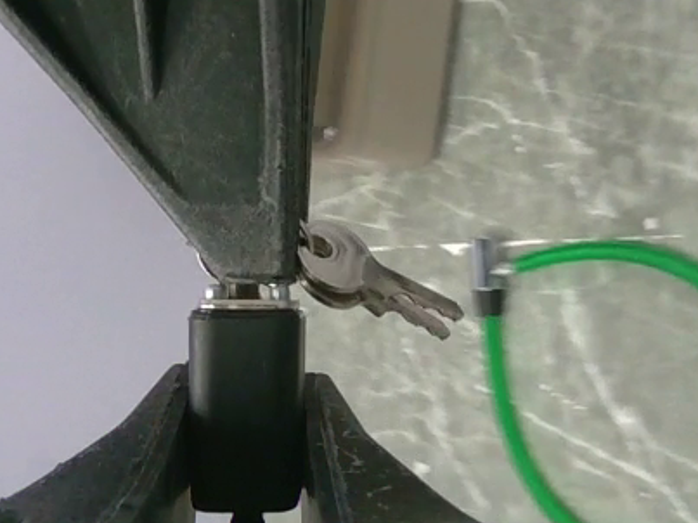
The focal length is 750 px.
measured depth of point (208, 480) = 0.110 metres
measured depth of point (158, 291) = 0.751 metres
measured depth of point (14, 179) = 0.664 metres
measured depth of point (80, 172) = 0.703 metres
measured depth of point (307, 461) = 0.114 metres
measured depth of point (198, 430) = 0.111 metres
